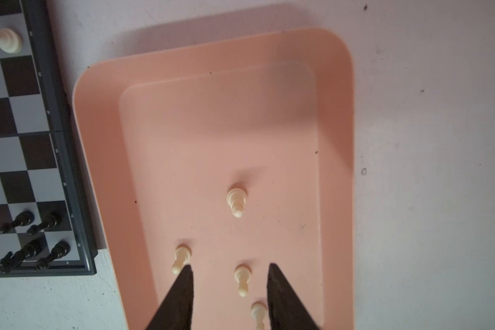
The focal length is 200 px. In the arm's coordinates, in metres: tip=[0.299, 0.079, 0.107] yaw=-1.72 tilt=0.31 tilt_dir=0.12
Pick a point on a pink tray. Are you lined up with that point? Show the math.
Pink tray: pixel (336, 136)
Spot straight below the gripper: (234, 203)
Error right in the picture ≈ 0.076 m
Error up in the picture ≈ 0.056 m
Picture right, in the arm's axes = (cos(yaw), sin(yaw)) = (cos(-1.72), sin(-1.72)) = (-0.149, -0.989)
Picture up, in the arm's axes = (-sin(yaw), cos(yaw)) = (0.989, -0.149)
Move = error right * picture right + error up * picture up = 0.076 * (-0.149, -0.989) + 0.056 * (0.989, -0.149) = (0.044, -0.084) m
Goal = tip + move = (0.299, 0.079) + (0.044, -0.084) = (0.343, -0.005) m
Distance to move = sqrt(0.044^2 + (-0.084)^2) = 0.095 m
Lined up (within 0.02 m)? 0.095 >= 0.02, so no
